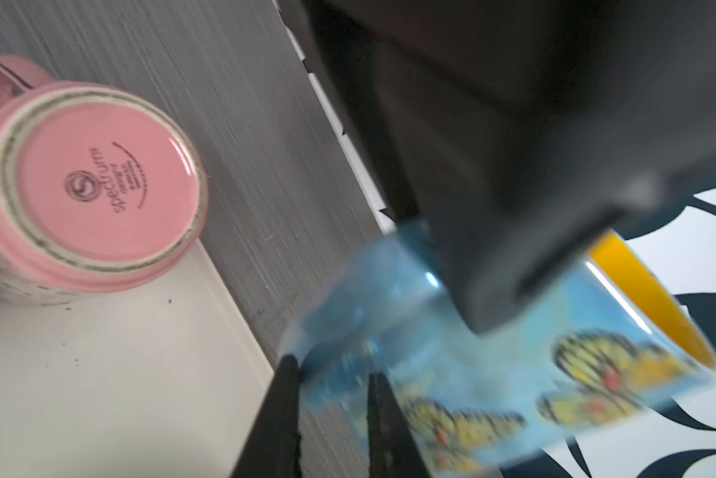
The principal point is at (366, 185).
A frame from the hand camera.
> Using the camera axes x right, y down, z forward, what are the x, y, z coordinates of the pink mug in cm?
(-10.7, 0.1, 13.9)
